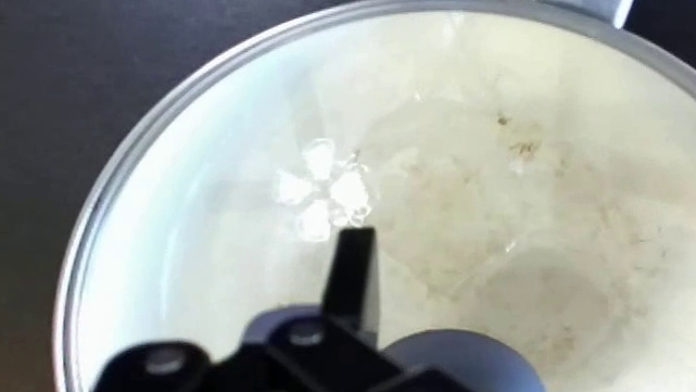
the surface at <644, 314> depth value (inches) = 13.2
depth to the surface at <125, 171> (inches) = 10.9
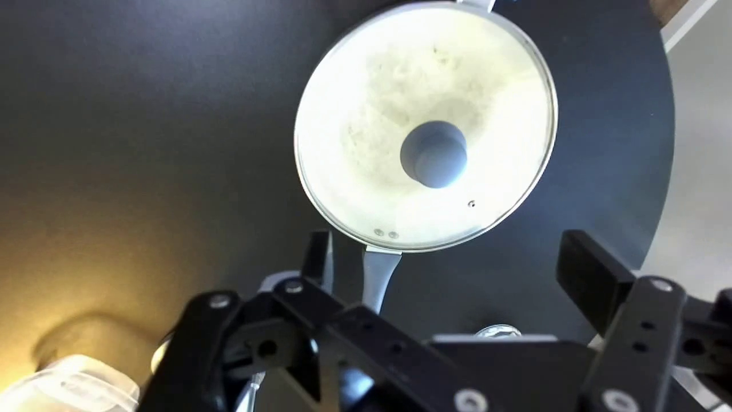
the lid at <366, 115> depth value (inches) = 18.9
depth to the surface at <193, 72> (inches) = 17.5
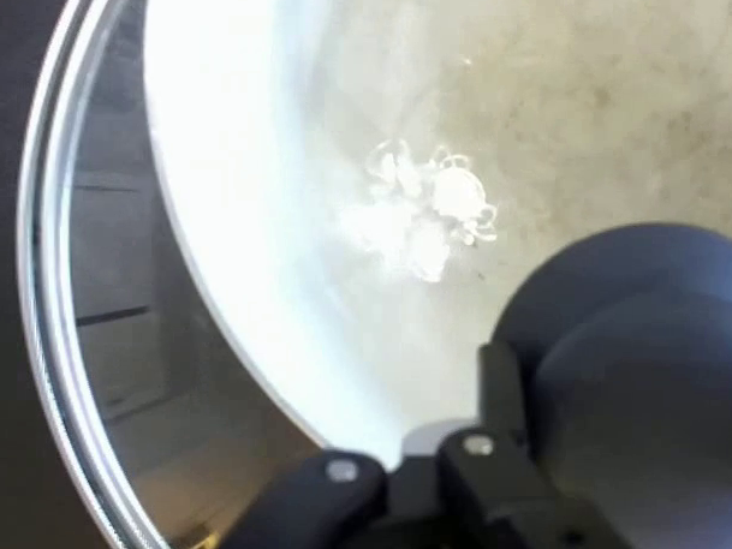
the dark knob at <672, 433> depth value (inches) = 5.6
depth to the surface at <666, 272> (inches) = 6.0
